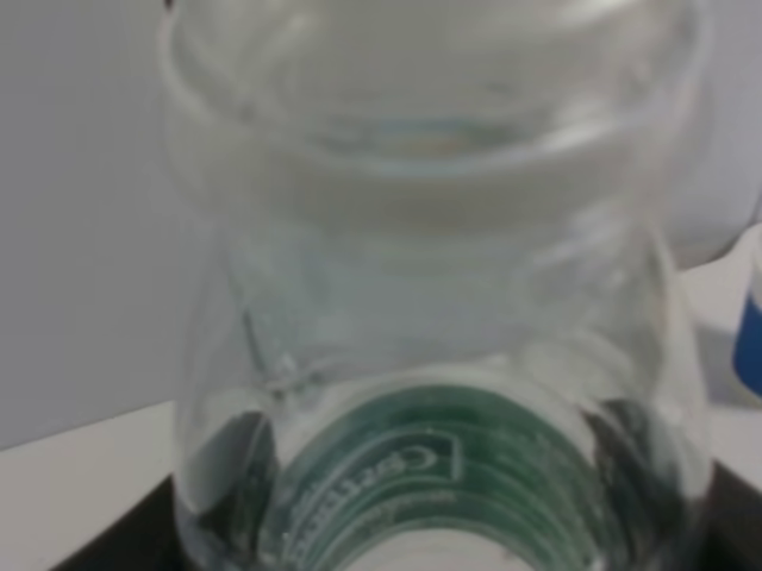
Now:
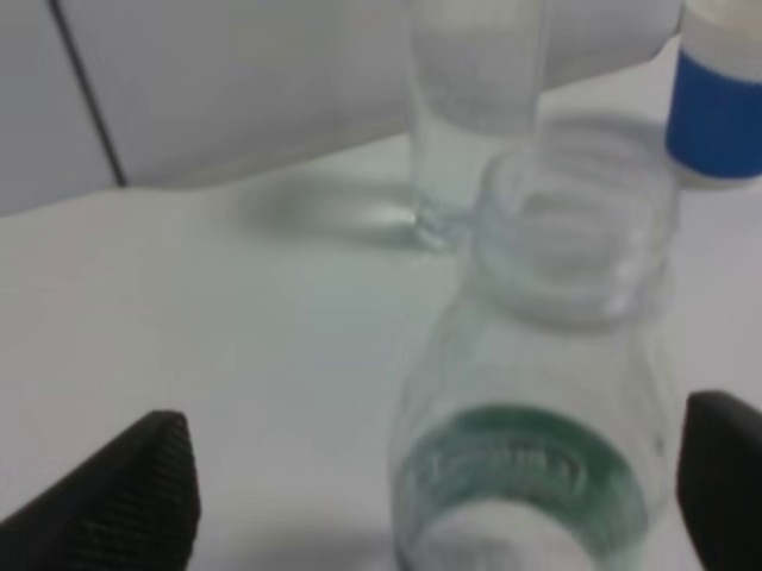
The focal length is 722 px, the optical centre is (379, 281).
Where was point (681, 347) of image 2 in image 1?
out of view
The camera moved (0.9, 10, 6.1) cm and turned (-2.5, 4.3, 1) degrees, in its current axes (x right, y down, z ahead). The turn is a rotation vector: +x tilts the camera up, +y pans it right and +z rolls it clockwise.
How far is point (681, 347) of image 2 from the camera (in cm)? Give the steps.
In image 1: out of view, so can't triangulate
Depth ≈ 29.7 cm
